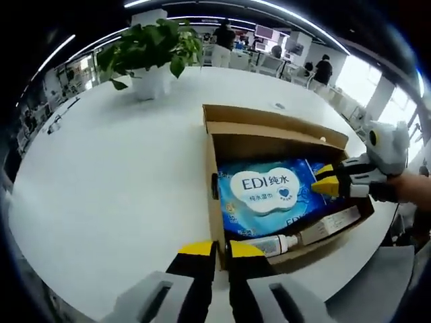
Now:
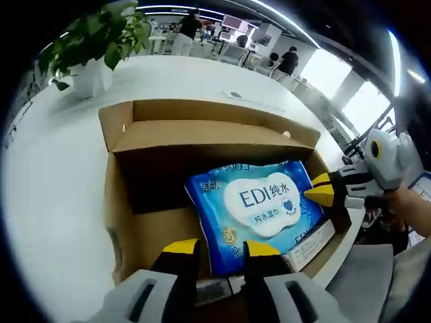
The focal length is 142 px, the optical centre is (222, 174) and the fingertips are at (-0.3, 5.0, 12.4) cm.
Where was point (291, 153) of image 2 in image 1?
[318, 153]
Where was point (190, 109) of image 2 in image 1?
[249, 115]
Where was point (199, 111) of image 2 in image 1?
[255, 117]
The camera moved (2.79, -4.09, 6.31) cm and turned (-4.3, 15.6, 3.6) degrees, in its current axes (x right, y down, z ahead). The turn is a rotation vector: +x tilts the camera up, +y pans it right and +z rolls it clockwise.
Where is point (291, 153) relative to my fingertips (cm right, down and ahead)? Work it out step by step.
Same point in image 1: (318, 153)
Lens distortion: too large to triangulate
Depth by eye ≈ 20.0 cm
Right of the camera ≈ 10.6 cm
Down from the camera ≈ -3.3 cm
Offset = (right, down, depth) − fingertips = (10.6, -3.3, 20.0) − (-0.3, 5.0, 12.4) = (10.9, -8.3, 7.6) cm
Would the fingertips close on that exact spot? no
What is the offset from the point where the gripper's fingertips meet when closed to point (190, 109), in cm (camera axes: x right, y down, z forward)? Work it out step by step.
Same point in image 1: (249, 115)
Lens distortion: too large to triangulate
Depth by eye ≈ 24.0 cm
Right of the camera ≈ -5.9 cm
Down from the camera ≈ -12.2 cm
Offset = (right, down, depth) − fingertips = (-5.9, -12.2, 24.0) − (-0.3, 5.0, 12.4) = (-5.6, -17.2, 11.6) cm
Would the fingertips close on that exact spot? no
